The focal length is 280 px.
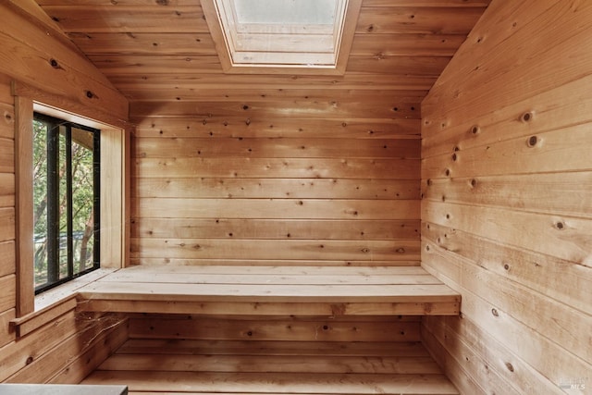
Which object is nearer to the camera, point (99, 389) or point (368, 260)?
point (99, 389)

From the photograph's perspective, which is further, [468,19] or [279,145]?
[279,145]

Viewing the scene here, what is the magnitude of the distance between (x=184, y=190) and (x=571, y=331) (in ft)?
6.50

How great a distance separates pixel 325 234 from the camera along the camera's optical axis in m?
1.93

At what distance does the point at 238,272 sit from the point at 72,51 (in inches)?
59.0

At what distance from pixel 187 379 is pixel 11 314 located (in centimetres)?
91

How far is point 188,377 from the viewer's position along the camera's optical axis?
162cm

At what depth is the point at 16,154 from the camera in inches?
45.2

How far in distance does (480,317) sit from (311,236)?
1.03m

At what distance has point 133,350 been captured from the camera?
1856 mm

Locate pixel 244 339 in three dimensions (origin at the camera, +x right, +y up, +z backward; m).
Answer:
(-0.36, -0.99, -1.95)

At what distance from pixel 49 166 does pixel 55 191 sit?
5.5 inches

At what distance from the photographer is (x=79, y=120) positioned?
157cm

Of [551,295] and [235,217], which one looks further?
[235,217]

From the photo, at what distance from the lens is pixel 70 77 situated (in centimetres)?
141

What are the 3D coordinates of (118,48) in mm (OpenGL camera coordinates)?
(-926, 779, -1460)

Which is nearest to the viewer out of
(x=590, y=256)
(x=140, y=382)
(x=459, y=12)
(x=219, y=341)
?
(x=590, y=256)

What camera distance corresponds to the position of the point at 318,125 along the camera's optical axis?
1.90 metres

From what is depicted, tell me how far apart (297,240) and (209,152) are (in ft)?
2.80

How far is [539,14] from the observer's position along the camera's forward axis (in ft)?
3.20

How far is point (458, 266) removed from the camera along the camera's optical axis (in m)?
1.48

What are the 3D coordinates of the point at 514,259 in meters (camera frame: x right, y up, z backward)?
(0.86, -0.24, -1.09)

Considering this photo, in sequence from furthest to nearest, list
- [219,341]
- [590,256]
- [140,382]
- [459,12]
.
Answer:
[219,341] > [140,382] > [459,12] > [590,256]
